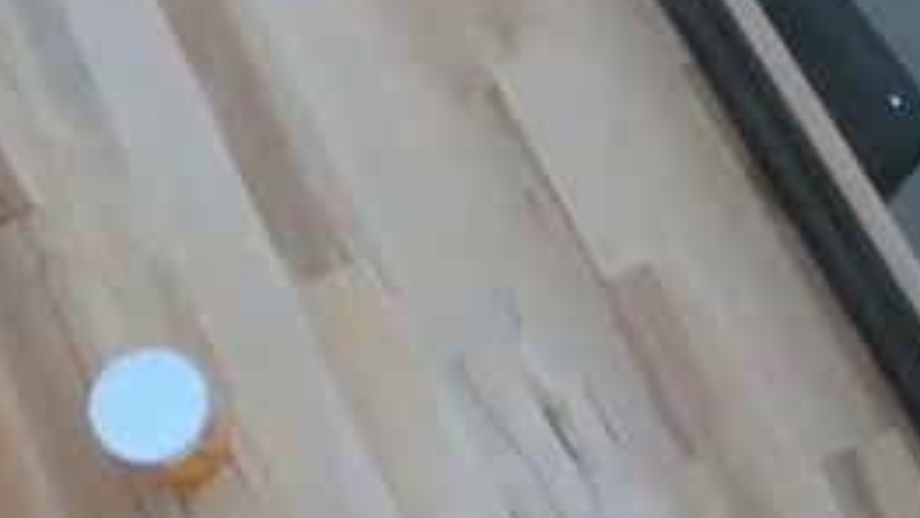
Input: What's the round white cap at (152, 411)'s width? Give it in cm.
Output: 4.6 centimetres.
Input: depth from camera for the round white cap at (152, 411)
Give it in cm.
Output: 43.0 centimetres.
